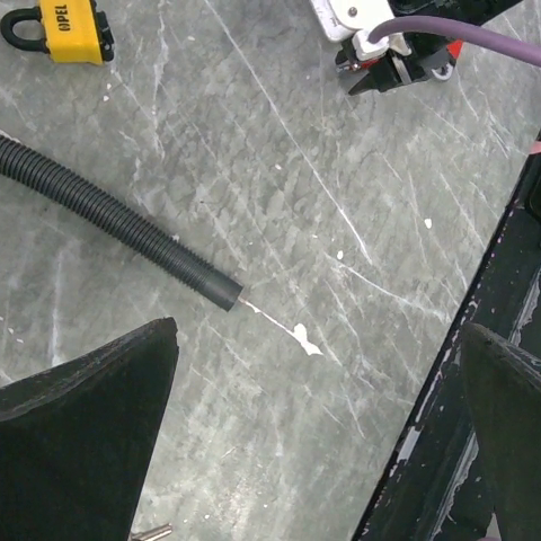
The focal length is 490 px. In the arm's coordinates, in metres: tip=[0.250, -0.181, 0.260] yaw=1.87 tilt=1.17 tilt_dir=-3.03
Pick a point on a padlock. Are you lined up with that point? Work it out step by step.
Padlock: at (78, 36)
Spot straight below the gripper: (197, 366)
Gap right in the image ≈ -0.109 m
Gap up in the image ≈ 0.228 m
Image right, in the arm's axes = (cos(yaw), sin(yaw)) = (cos(1.87), sin(1.87)) = (-0.295, 0.956)
Image up, in the arm's axes = (-sin(yaw), cos(yaw)) = (-0.956, -0.295)
Move = gap right × image right + gap up × image up = -0.109 × (-0.295, 0.956) + 0.228 × (-0.956, -0.295) = (-0.186, -0.171) m
Goal = tip + move = (0.250, -0.181) + (-0.186, -0.171) = (0.064, -0.352) m
Distance to move = √((-0.186)² + (-0.171)²) = 0.253 m
Lined up (within 0.02 m)? 0.253 ≥ 0.02, so no
